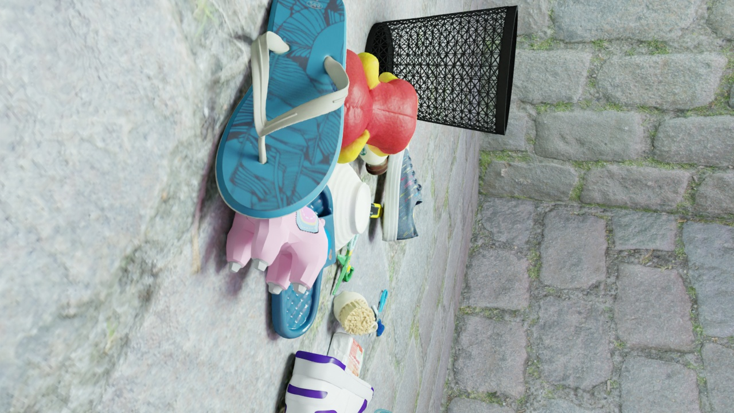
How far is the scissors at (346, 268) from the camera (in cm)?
89.2
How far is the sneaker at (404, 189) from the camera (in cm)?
108.3
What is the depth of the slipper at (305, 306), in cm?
66.0
